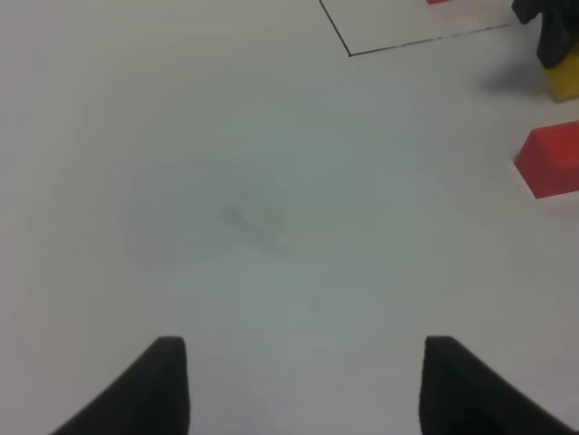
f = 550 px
My fingers vs the red template cube near [547, 159]: how far apart, left to right?
19 centimetres right
Depth to the red template cube near [547, 159], please.
42 centimetres
